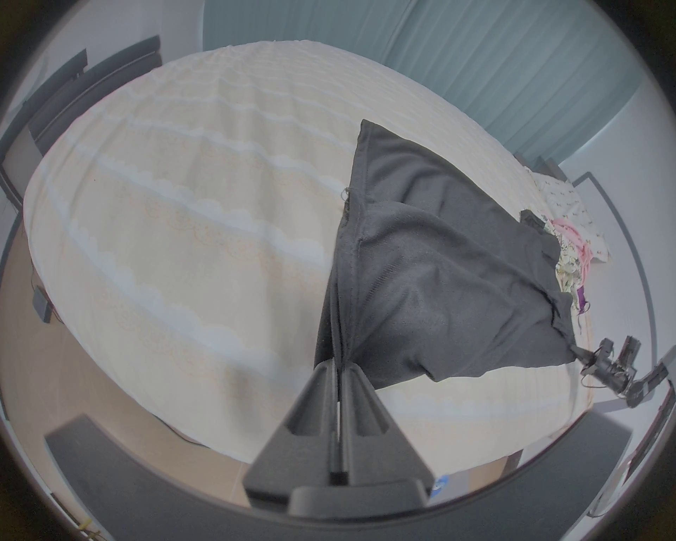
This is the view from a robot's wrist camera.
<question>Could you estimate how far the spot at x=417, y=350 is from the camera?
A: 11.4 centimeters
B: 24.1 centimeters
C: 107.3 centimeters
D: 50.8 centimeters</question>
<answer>A</answer>
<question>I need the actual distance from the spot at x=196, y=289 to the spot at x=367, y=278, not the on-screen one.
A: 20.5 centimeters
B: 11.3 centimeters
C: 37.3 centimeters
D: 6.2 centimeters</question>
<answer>B</answer>
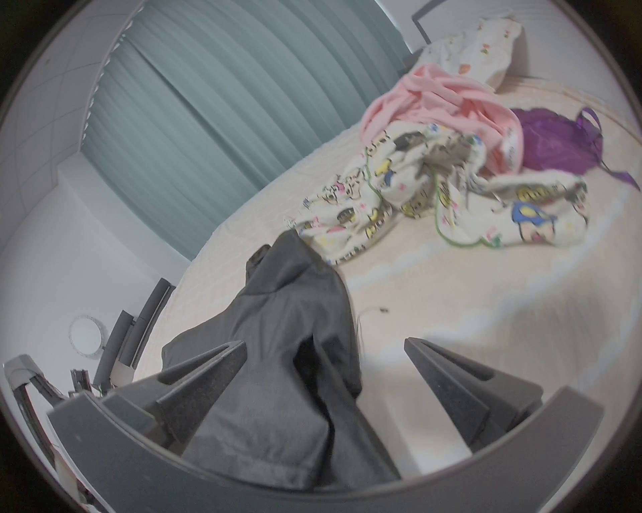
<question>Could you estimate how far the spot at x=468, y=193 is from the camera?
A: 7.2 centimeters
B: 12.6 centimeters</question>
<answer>B</answer>
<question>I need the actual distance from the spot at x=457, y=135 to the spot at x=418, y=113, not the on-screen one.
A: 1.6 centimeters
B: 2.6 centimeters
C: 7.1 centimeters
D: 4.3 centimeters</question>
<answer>C</answer>
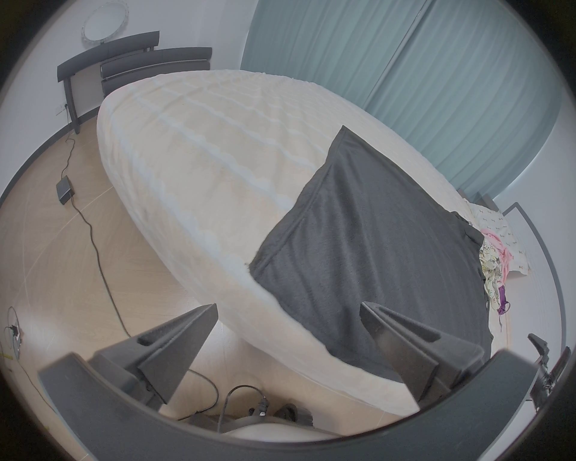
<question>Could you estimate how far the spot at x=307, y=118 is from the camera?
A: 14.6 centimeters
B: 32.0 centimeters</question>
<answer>B</answer>
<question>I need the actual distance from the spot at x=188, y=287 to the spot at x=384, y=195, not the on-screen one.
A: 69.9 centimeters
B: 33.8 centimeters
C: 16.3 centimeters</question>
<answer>B</answer>
